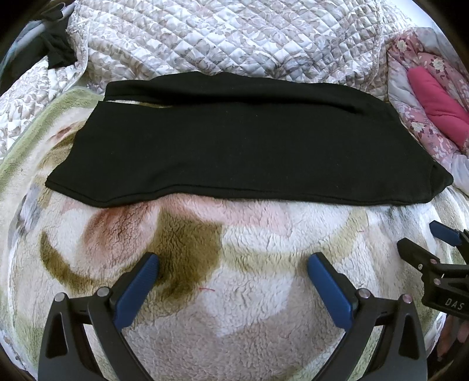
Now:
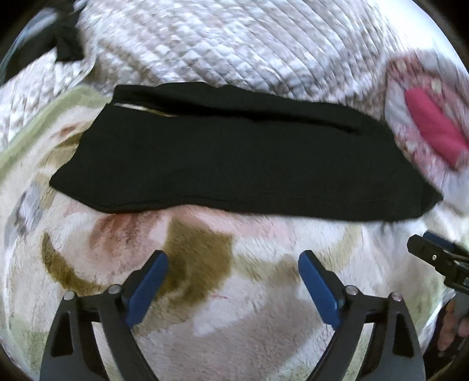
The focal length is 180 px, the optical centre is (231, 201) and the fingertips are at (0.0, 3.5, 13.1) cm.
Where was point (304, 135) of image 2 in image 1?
[304, 116]
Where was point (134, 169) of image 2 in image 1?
[126, 162]
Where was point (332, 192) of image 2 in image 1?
[333, 174]
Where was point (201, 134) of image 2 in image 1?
[194, 121]
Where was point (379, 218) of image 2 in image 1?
[386, 202]
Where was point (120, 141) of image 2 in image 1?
[113, 136]
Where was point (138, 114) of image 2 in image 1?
[131, 109]
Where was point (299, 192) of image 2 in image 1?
[296, 175]
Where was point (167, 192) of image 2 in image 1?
[156, 183]
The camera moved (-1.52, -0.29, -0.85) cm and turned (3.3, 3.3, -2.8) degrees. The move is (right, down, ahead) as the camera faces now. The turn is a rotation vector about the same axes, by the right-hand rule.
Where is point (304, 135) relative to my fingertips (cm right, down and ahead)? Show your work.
Same point in image 1: (304, 116)
Lens distortion: too large to triangulate
Depth by eye ≈ 22.7 cm
Right of the camera ≈ 10.3 cm
Down from the camera ≈ -9.3 cm
Offset = (right, down, depth) - fingertips = (10.3, -9.3, 22.7) - (0.0, 3.5, 13.1) = (10.3, -12.8, 9.6) cm
Between the fingers? no
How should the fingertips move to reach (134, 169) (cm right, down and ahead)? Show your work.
Same point in image 1: (126, 162)
Lens distortion: too large to triangulate
Depth by eye ≈ 15.7 cm
Right of the camera ≈ -9.6 cm
Down from the camera ≈ -3.2 cm
Offset = (right, down, depth) - fingertips = (-9.6, -3.2, 15.7) - (0.0, 3.5, 13.1) = (-9.6, -6.7, 2.6) cm
Between the fingers? no
